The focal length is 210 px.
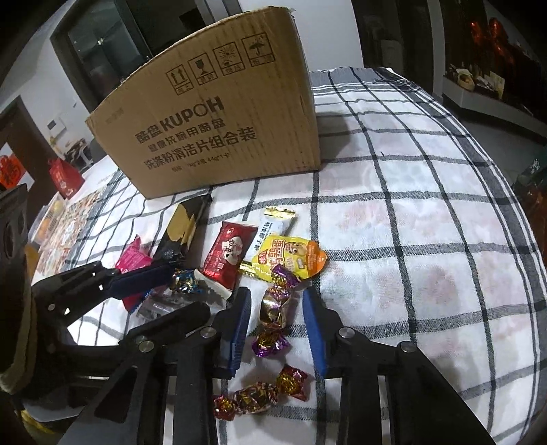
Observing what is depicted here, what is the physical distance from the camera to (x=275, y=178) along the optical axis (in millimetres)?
204

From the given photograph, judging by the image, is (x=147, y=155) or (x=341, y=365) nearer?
(x=341, y=365)

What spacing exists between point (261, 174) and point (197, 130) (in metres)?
0.076

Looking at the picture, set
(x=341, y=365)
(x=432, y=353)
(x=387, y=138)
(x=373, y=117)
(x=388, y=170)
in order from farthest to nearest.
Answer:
(x=373, y=117) > (x=387, y=138) > (x=388, y=170) > (x=432, y=353) > (x=341, y=365)

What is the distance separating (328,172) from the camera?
189mm

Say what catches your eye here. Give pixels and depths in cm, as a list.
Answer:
- red-and-gold wrapped candy (262, 394): 8.9 cm
- checked tablecloth (410, 274): 11.8 cm

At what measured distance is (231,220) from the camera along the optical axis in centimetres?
18.9

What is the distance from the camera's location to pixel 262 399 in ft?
0.284

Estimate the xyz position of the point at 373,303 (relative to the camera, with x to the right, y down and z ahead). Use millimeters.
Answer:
(60, 42, 117)

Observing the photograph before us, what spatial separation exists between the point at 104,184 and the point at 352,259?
0.601 m

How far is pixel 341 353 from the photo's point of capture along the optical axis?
0.070m

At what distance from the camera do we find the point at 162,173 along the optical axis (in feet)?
0.680

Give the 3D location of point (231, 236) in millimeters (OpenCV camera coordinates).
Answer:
(-33, 0, 154)

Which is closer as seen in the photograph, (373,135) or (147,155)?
(147,155)

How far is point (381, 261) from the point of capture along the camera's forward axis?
0.130 m

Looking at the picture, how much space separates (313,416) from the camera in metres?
0.088

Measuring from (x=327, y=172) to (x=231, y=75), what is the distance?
122mm

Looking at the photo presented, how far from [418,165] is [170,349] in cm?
23.5
